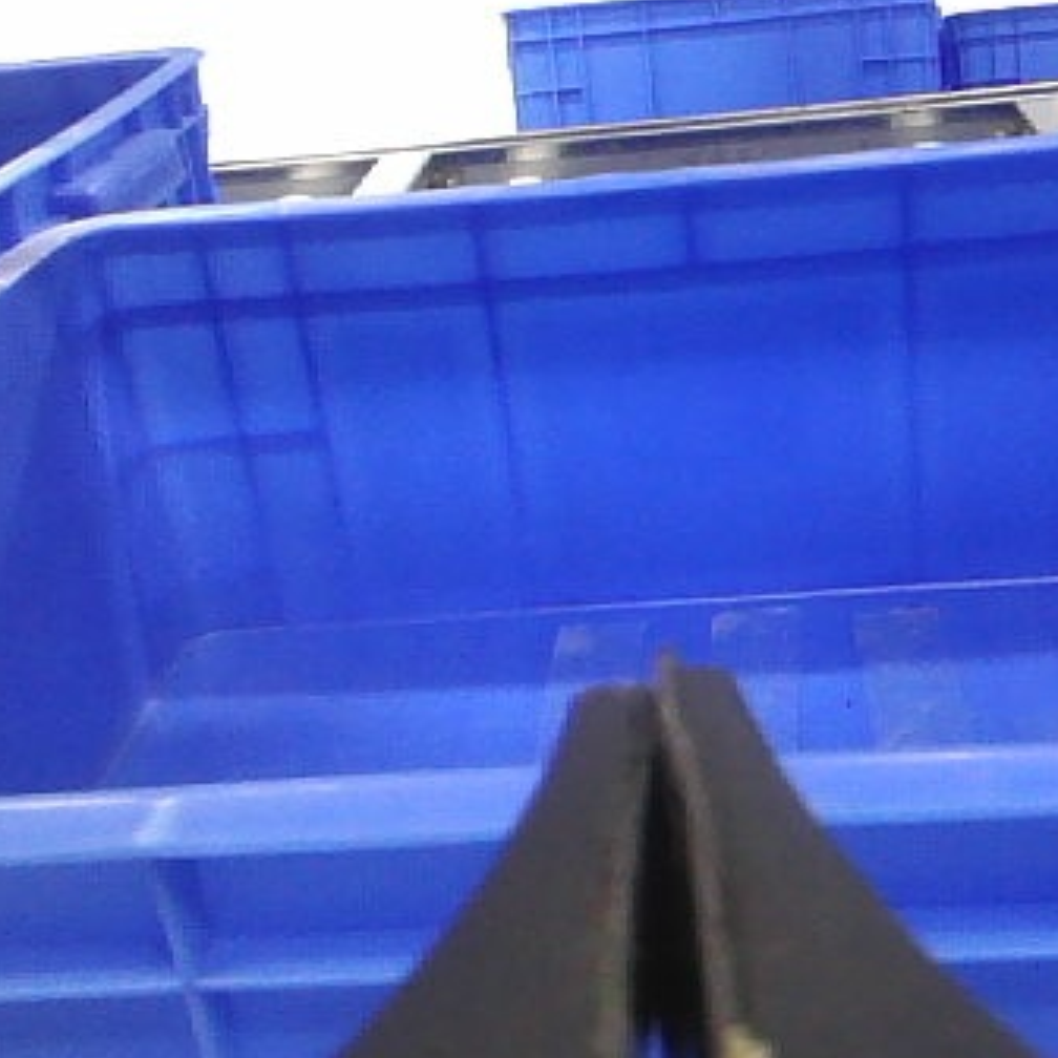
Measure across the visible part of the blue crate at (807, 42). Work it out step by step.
Actual size ≈ 42.0 cm
Edges: (514, 72), (937, 29)
Apparent size = √((937 - 514)² + (72 - 29)²) = 425 px
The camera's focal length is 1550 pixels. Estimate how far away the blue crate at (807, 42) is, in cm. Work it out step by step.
Depth = focal length × actual size / apparent size = 1550 × 42.0 / 425 = 153.2 cm
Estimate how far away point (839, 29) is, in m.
1.528
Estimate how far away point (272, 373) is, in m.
0.532
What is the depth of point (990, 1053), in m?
0.068
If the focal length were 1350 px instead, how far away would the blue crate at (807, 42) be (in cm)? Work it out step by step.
Depth = focal length × actual size / apparent size = 1350 × 42.0 / 425 = 133.4 cm
